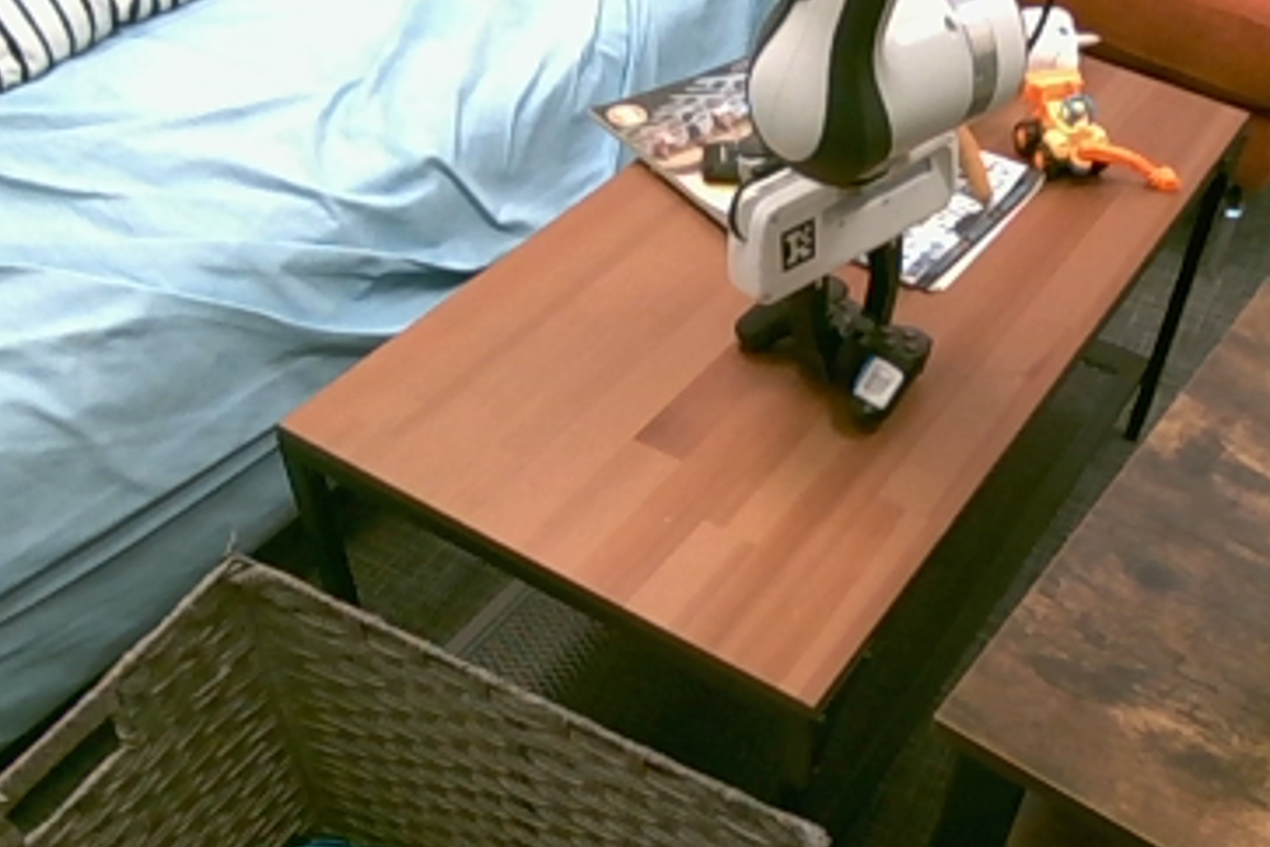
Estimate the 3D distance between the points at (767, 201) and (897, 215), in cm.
12.4
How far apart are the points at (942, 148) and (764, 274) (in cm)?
17.3
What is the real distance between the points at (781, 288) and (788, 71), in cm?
20.2
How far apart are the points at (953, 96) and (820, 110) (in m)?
0.08
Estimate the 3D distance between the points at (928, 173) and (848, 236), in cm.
8.3
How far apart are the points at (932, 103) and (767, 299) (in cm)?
21.2
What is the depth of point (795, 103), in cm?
76.5
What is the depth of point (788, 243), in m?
0.93
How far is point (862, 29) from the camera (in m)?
0.72
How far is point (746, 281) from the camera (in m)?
0.94
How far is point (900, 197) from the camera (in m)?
0.98
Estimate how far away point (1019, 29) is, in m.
0.81
